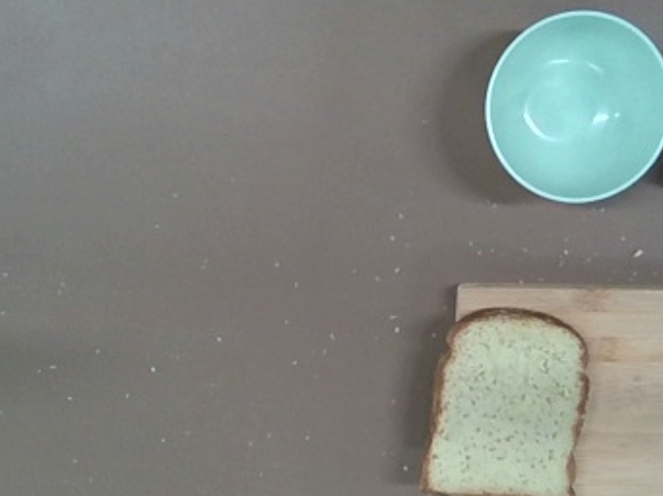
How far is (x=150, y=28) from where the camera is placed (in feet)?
1.727

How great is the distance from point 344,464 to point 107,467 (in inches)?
7.14

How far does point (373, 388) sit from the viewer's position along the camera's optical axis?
56.4 cm

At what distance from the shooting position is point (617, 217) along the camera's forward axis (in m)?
0.527

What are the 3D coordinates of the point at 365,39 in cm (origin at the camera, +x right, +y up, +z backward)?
(2.4, 14.3, -51.8)

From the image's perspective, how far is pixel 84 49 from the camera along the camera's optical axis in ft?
1.747

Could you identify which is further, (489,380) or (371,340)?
(371,340)

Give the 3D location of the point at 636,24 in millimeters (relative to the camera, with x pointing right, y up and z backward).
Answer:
(211, 155, -502)

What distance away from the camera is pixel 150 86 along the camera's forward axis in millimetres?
534

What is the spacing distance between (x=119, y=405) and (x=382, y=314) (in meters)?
0.211

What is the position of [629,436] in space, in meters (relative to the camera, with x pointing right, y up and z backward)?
(0.223, -0.142, -0.542)

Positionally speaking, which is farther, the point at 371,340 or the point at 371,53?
the point at 371,340

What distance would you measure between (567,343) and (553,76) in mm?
185

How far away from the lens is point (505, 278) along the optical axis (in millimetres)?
542

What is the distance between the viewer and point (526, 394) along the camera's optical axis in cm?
52.2

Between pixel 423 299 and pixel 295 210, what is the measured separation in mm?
113

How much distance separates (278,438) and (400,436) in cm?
9.3

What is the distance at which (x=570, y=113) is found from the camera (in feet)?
1.650

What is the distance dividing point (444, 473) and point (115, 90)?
0.358 meters

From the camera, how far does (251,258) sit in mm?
551

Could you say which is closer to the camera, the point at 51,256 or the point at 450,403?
the point at 450,403
